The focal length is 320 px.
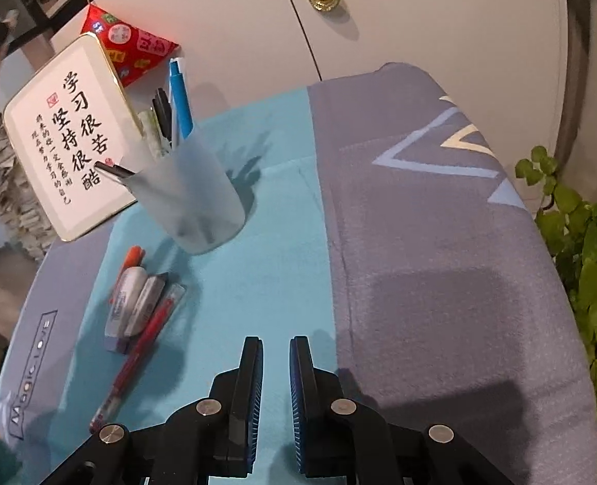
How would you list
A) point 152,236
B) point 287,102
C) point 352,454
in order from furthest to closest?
point 287,102, point 152,236, point 352,454

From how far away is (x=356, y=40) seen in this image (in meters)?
0.483

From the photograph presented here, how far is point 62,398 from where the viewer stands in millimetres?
205

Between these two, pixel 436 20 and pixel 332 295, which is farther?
pixel 436 20

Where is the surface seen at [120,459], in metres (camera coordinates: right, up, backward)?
(-0.041, -0.050, -0.052)

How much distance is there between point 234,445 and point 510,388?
0.144 m

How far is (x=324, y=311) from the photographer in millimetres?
194

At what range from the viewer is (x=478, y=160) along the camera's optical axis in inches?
9.05

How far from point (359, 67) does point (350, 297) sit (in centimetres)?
49.9

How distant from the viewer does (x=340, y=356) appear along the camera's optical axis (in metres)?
0.172

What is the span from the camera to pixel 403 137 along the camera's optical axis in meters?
0.274

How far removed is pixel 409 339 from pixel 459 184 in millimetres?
131

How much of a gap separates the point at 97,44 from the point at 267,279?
0.357 metres

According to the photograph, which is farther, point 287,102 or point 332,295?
point 287,102

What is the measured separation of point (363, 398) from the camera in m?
0.152

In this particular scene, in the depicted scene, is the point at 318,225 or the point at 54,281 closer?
the point at 318,225

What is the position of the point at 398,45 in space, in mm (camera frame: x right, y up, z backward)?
(186, 359, -477)

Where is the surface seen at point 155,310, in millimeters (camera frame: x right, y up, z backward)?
(-116, -54, -236)

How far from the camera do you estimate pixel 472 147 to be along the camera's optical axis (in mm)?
241

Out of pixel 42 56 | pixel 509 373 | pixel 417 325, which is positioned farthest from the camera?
pixel 42 56

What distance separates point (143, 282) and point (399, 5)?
1.856 ft

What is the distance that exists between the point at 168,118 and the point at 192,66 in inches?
16.43

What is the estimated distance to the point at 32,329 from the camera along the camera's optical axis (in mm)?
282
